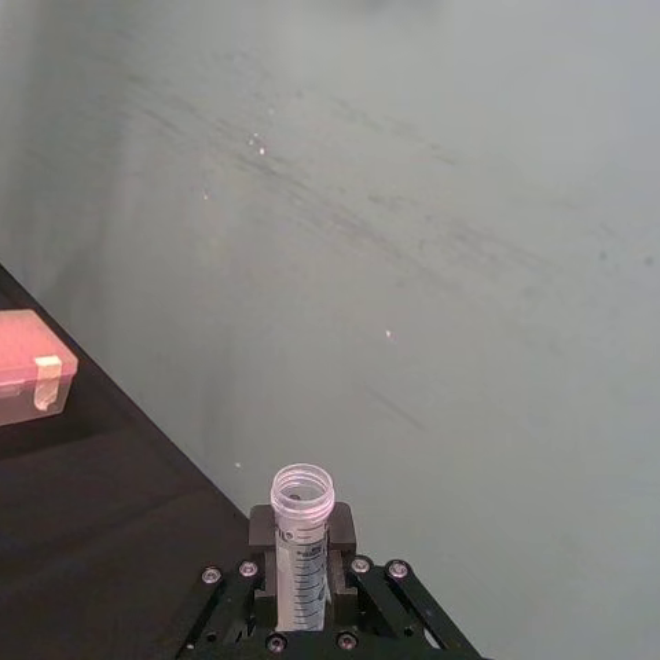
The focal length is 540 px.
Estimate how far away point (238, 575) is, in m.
0.131
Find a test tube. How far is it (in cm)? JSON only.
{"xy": [303, 495], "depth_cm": 14.9}
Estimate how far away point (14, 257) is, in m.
1.287
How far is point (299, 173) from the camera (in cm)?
76.6
